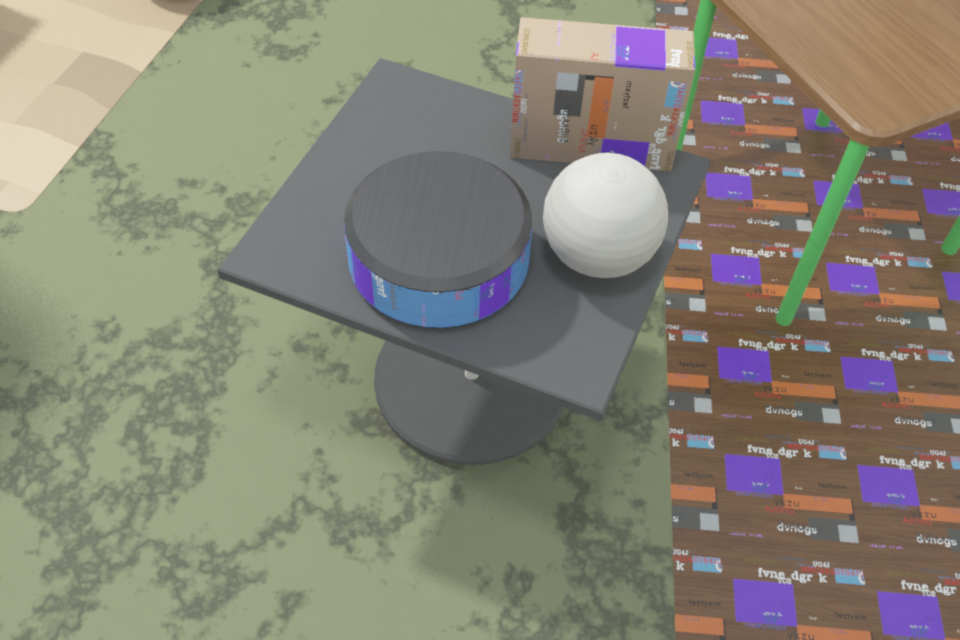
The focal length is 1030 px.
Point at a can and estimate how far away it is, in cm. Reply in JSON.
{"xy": [438, 239], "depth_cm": 45.3}
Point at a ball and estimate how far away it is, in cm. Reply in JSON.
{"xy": [605, 215], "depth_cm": 44.5}
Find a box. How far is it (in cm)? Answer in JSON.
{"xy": [600, 91], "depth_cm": 49.3}
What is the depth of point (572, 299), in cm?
47.9
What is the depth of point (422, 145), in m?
0.538
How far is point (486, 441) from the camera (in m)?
0.600
